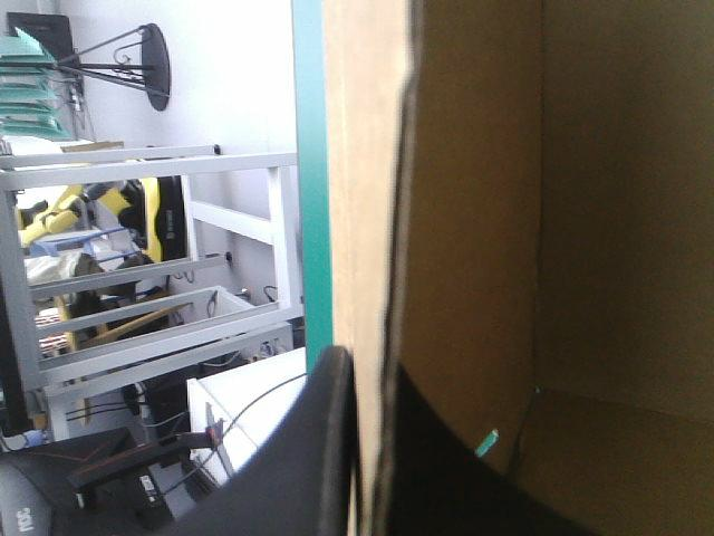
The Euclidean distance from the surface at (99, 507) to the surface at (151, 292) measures 3.70m.
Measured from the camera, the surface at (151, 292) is 5.09m away.
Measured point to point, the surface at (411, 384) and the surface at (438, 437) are 0.02m apart.
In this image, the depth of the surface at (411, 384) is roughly 0.10m.
